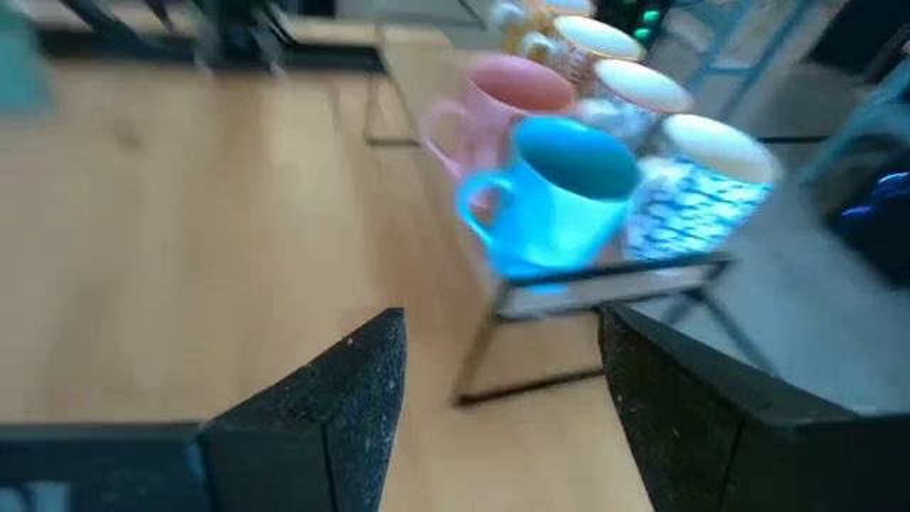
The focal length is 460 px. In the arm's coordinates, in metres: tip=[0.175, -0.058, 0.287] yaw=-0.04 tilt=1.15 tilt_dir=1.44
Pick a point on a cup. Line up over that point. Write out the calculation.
Cup: at (586, 41)
Where the gripper would land: below the picture
Gap right in the picture ~ 0.117 m
Gap up in the picture ~ 0.363 m
Picture right, in the arm's axes = (cos(yaw), sin(yaw)) = (cos(-0.04), sin(-0.04)) = (0.999, -0.040)
Picture up, in the arm's axes = (-sin(yaw), cos(yaw)) = (0.040, 0.999)
Move = gap right * picture right + gap up * picture up = 0.117 * (0.999, -0.040) + 0.363 * (0.040, 0.999) = (0.131, 0.358) m
Goal = tip + move = (0.175, -0.058) + (0.131, 0.358) = (0.306, 0.300) m
Length of the move = sqrt(0.131**2 + 0.358**2) = 0.381 m
Lined up to begin with (within 0.02 m)? 0.381 >= 0.02, so no
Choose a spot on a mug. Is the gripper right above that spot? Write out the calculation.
Mug: at (713, 177)
Where the gripper would land: below the picture
Gap right in the picture ~ 0.172 m
Gap up in the picture ~ 0.186 m
Picture right, in the arm's axes = (cos(yaw), sin(yaw)) = (cos(-0.04), sin(-0.04)) = (0.999, -0.040)
Picture up, in the arm's axes = (-sin(yaw), cos(yaw)) = (0.040, 0.999)
Move = gap right * picture right + gap up * picture up = 0.172 * (0.999, -0.040) + 0.186 * (0.040, 0.999) = (0.179, 0.179) m
Goal = tip + move = (0.175, -0.058) + (0.179, 0.179) = (0.354, 0.121) m
Length of the move = sqrt(0.179**2 + 0.179**2) = 0.253 m
Lined up (within 0.02 m)? 0.253 >= 0.02, so no
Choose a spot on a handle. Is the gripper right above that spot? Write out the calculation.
Handle: at (488, 179)
Where the gripper would land: below the picture
Gap right in the picture ~ 0.024 m
Gap up in the picture ~ 0.165 m
Picture right, in the arm's axes = (cos(yaw), sin(yaw)) = (cos(-0.04), sin(-0.04)) = (0.999, -0.040)
Picture up, in the arm's axes = (-sin(yaw), cos(yaw)) = (0.040, 0.999)
Move = gap right * picture right + gap up * picture up = 0.024 * (0.999, -0.040) + 0.165 * (0.040, 0.999) = (0.031, 0.164) m
Goal = tip + move = (0.175, -0.058) + (0.031, 0.164) = (0.206, 0.106) m
Length of the move = sqrt(0.031**2 + 0.164**2) = 0.167 m
Lined up (within 0.02 m)? 0.167 >= 0.02, so no
